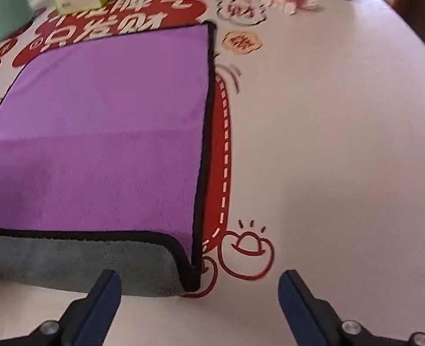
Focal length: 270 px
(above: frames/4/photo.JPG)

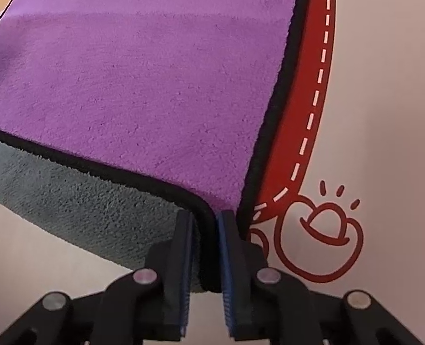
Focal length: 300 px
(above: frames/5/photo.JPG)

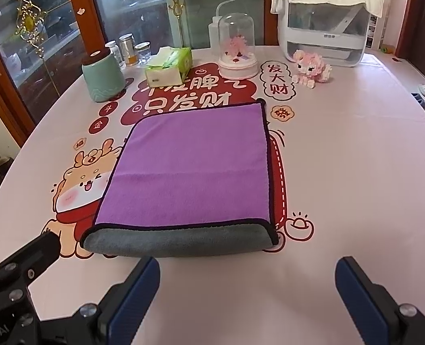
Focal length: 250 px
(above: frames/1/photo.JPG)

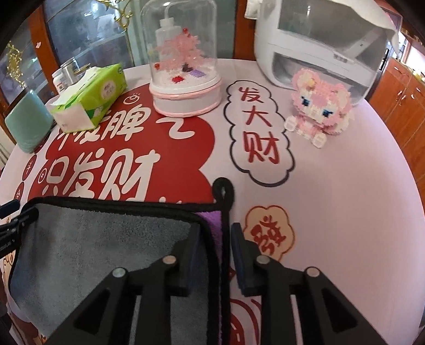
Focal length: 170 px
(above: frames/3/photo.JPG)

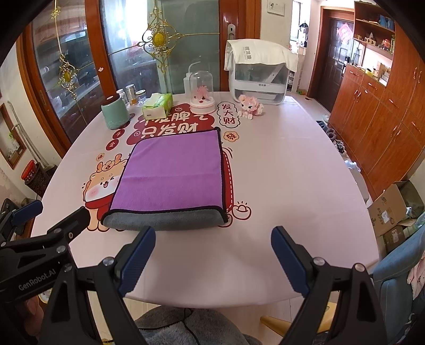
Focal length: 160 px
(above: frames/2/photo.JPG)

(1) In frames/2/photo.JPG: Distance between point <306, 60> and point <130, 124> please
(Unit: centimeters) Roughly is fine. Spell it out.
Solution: three hundred fifty-two centimetres
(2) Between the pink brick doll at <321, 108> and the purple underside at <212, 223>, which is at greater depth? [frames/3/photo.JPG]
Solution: the pink brick doll
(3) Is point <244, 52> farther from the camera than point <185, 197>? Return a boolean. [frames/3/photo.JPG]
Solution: true
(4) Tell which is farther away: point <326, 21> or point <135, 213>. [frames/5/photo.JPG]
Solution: point <326, 21>
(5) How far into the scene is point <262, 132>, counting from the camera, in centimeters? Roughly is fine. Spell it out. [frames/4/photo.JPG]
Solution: twenty-five centimetres
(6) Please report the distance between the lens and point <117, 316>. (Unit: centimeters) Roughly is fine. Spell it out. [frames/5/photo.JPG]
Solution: six centimetres
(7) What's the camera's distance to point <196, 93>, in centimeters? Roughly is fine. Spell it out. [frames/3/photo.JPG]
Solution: nineteen centimetres
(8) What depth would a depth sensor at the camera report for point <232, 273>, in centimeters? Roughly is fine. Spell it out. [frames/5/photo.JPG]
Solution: eight centimetres
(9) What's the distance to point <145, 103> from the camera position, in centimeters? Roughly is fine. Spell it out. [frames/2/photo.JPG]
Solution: fifty-seven centimetres
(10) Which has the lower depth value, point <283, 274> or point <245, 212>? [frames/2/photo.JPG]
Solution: point <283, 274>
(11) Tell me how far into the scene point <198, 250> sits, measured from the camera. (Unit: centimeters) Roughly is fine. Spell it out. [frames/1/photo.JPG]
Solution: thirty-one centimetres
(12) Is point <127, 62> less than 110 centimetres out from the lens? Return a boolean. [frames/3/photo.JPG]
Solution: true
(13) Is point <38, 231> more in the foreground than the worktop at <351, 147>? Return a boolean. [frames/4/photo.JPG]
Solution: true
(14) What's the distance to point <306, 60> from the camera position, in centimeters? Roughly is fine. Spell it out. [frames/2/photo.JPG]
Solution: two hundred eighteen centimetres
